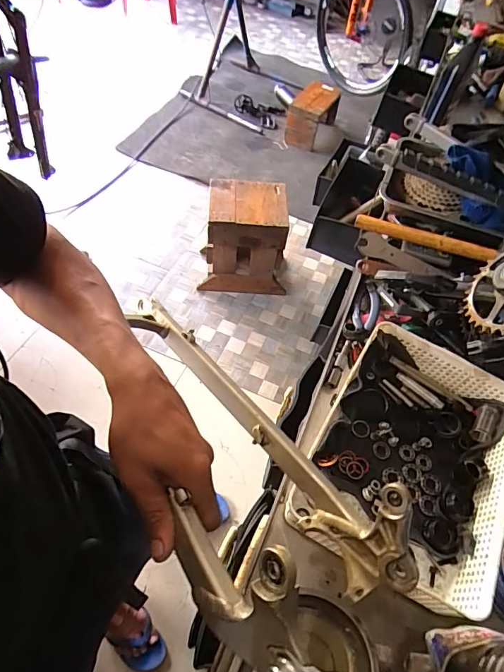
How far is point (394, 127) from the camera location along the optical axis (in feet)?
5.276

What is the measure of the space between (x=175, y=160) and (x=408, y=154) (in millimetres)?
1780

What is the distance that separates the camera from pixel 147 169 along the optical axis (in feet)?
7.310

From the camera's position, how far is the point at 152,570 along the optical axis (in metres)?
1.239

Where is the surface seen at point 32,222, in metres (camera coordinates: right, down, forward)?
(-0.194, -0.100, 0.376)

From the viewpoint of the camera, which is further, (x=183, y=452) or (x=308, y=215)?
(x=308, y=215)

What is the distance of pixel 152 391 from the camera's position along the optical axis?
13.43 inches

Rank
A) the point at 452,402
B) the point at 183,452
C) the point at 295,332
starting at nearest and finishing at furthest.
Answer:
the point at 183,452
the point at 452,402
the point at 295,332

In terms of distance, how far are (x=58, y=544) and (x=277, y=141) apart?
249.6 cm

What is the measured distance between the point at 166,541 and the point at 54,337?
1.410 meters

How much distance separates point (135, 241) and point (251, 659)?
6.319ft

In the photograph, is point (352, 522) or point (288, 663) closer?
point (288, 663)

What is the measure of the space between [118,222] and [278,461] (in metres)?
1.800

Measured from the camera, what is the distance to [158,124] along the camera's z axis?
2.459 meters

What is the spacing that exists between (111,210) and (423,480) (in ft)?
6.171

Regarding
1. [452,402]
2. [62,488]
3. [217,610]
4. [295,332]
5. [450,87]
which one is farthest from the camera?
[295,332]

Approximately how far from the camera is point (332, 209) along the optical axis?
1232 millimetres

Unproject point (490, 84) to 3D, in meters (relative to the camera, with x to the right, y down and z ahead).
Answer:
(0.753, -0.796, 1.303)

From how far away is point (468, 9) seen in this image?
1.770 metres

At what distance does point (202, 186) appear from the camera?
218.2 cm

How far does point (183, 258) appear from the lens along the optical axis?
1.908 meters

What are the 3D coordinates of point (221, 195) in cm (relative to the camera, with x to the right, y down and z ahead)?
(-11.6, -53.5, 159.9)
